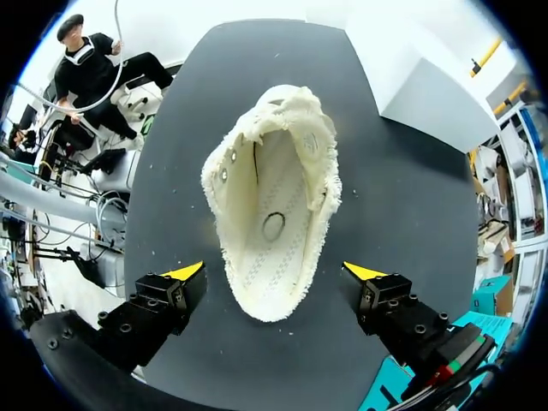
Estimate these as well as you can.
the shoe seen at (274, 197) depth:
19.9cm
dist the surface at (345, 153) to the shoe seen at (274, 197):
11.4cm
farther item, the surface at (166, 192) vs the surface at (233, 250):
the surface at (166, 192)
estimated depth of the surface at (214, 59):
26.9cm
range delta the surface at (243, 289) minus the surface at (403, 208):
-5.3cm
